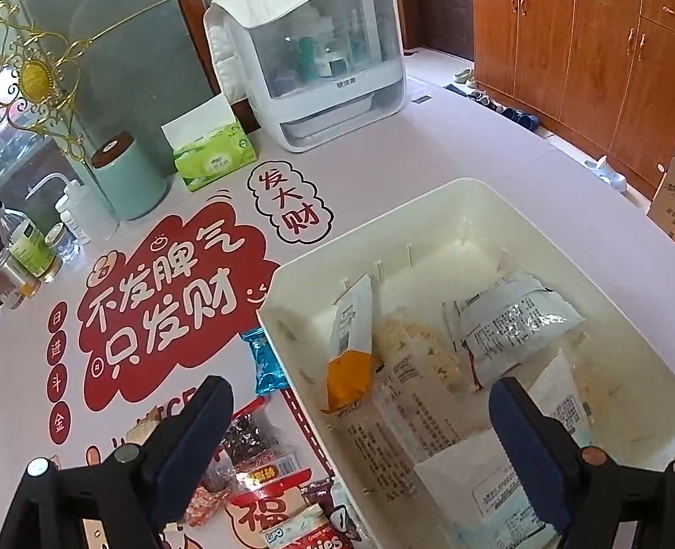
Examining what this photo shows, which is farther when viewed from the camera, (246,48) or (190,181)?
(190,181)

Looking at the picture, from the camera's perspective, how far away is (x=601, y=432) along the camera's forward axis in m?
0.226

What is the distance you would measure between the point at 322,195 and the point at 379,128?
18.9 centimetres

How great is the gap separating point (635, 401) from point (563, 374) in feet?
0.342

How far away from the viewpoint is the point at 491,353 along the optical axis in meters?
0.277

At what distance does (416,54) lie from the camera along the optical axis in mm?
2647

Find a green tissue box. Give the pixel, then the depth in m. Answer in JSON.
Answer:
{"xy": [213, 161], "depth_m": 0.541}

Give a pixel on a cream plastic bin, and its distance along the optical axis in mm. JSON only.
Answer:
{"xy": [479, 195], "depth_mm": 329}

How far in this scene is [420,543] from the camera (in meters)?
0.214

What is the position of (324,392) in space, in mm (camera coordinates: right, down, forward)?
(-12, 104, 302)

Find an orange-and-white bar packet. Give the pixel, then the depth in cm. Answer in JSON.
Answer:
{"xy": [351, 339], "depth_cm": 28.8}

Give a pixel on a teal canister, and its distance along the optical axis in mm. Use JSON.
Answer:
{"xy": [129, 178], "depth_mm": 509}

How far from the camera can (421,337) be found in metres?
0.275

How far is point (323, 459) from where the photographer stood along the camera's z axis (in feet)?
0.923

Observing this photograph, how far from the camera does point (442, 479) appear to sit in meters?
0.174

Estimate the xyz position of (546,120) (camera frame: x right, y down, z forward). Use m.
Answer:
(1.184, -0.897, 1.634)

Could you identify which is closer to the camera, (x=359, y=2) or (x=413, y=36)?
(x=359, y=2)

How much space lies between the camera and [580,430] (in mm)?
191

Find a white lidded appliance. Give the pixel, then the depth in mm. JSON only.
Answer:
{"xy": [313, 63], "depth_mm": 464}

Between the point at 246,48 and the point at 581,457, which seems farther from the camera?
the point at 246,48

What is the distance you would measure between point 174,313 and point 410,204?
0.312 meters

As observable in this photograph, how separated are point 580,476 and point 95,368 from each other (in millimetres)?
512
